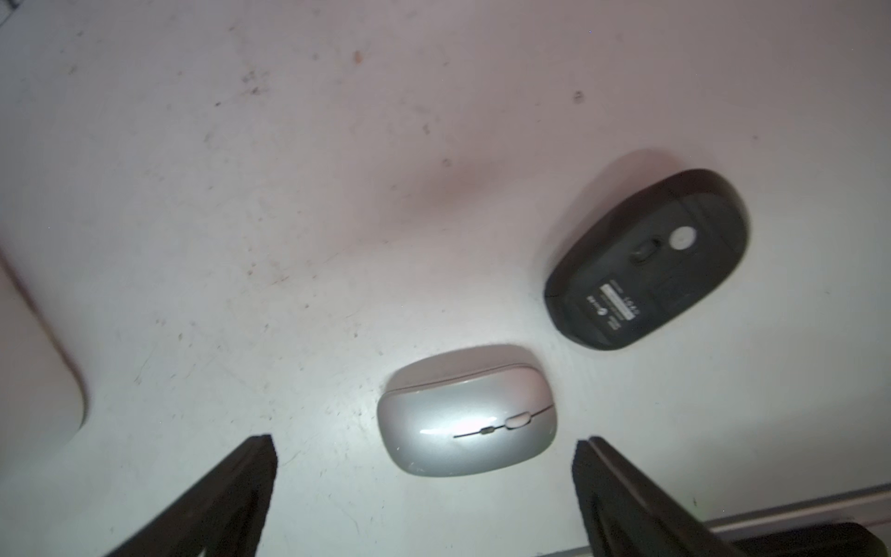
Find the distance between the black mouse at <657, 254> and the camera. (Unit: mm) No need to be exact. Number only. 150
Which way and how far, horizontally and vertically, to line the fingers up with the black mouse at <657, 254>? (Unit: mm) No need to be exact. 108 right; 30 up
How far past the fingertips, in the pointing direction, is the silver mouse at <462, 426>? (Unit: mm) No need to be exact. Number only. 68
Work out how far left or right the silver mouse at <462, 426> is from the claw. (Unit: mm) No need to be exact. 18 right
